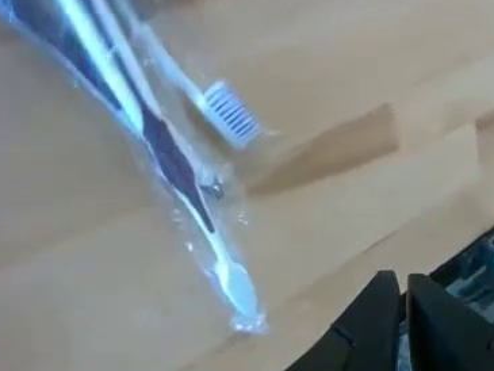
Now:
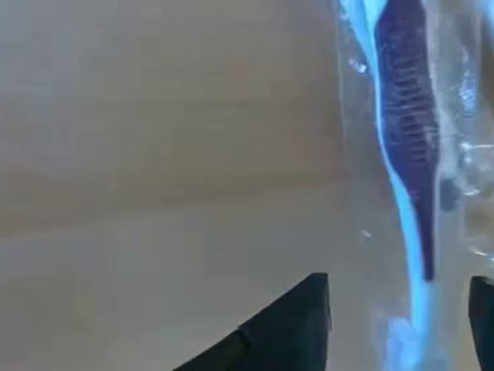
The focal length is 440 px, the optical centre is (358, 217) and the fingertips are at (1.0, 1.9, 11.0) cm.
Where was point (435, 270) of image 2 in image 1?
[214, 227]
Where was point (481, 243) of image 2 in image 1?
[233, 212]
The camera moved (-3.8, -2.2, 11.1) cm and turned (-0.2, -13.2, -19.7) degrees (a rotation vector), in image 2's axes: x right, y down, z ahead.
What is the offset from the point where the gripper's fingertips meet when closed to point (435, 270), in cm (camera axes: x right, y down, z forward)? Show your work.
Match in image 1: (214, 227)
Lens distortion: small
Corrected for the turn = (214, 227) rotated by (0.2, 13.2, 19.7) degrees = (323, 195)
Parallax in x = 323 - 435 = -112 px
Pixels from centre = 323 - 358 = -35 px
Depth = (focal length * move right - pixels from centre * move ahead) / parallax = (440 * (-3.8) - (-35) * 11.1) / (-112) = (-1672 - (-388.5)) / (-112) = -1283.5 / (-112) = 11.5 cm
Right of the camera = (x - centre x) * depth / focal length = (435 - 358) * 11.5 / 440 = 2.0 cm
Down from the camera = (y - centre y) * depth / focal length = (270 - 217) * 11.5 / 440 = 1.4 cm
From the fingertips = (right, down, depth) - fingertips = (2.0, 1.4, 11.5) - (1.0, 1.9, 11.0) = (1.0, -0.5, 0.5) cm
Between the fingers? maybe
